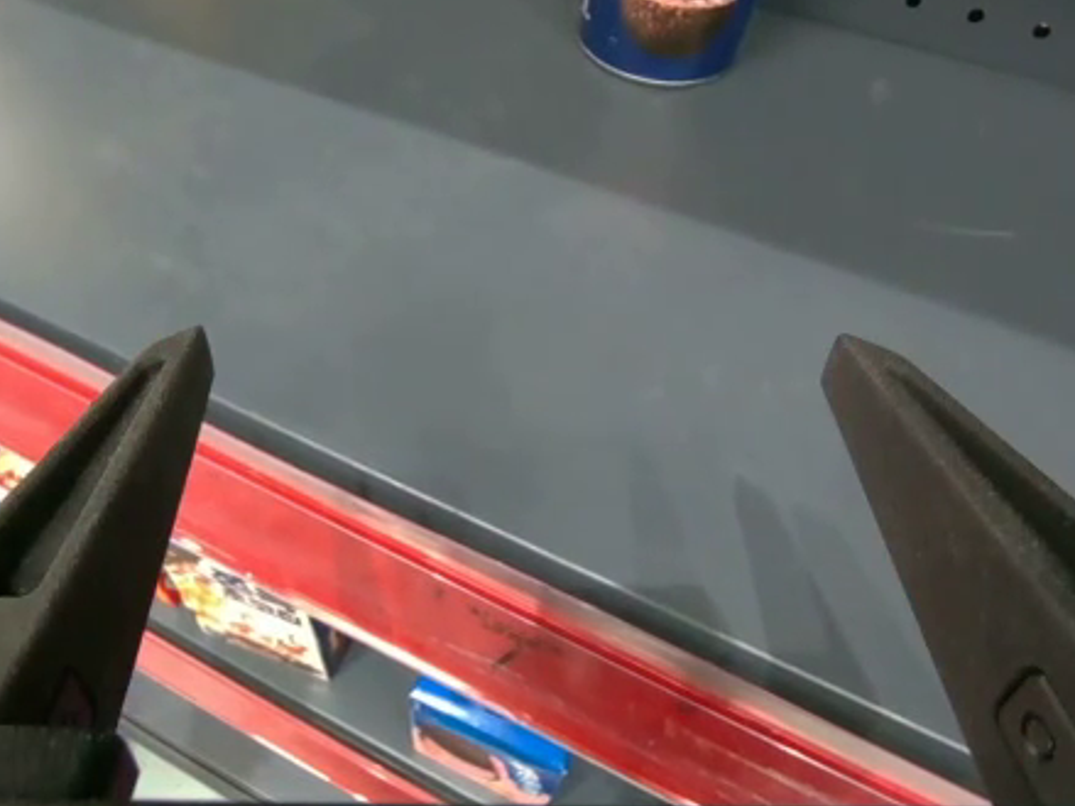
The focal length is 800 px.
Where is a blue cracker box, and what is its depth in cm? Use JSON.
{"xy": [466, 736], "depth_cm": 49.6}
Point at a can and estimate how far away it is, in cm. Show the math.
Pixel: (669, 6)
Endpoints: (581, 13), (750, 13)
Apparent size = 750 - 581 = 169 px
True size ~ 7.1 cm
Distance = focal length * true size / apparent size = 800 * 7.1 / 169 = 33.6 cm
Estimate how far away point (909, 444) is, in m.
0.10
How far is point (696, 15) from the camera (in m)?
0.33
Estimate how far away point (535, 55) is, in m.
0.37
